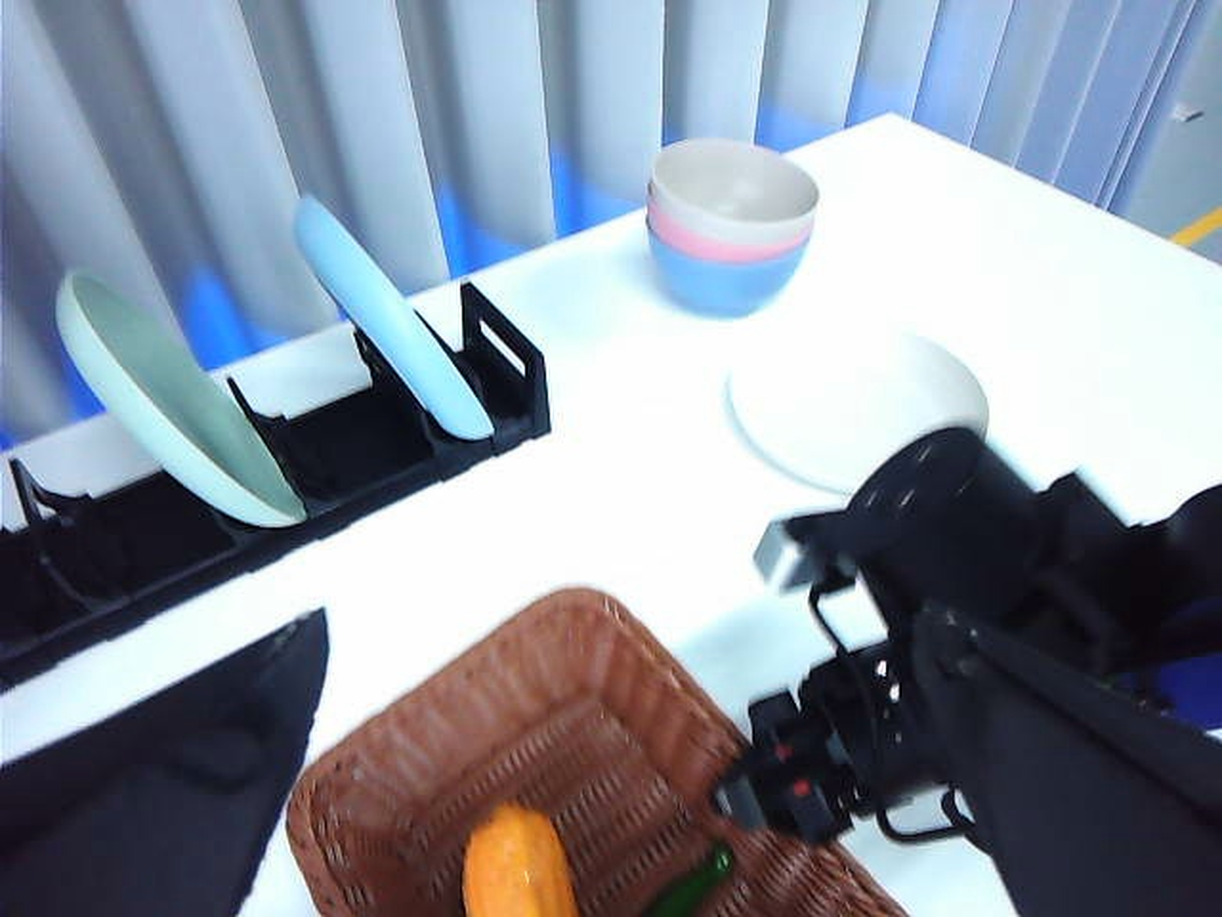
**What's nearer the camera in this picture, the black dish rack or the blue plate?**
the blue plate

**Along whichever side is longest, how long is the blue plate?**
194 mm

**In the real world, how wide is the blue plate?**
33 mm

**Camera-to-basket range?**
510 mm

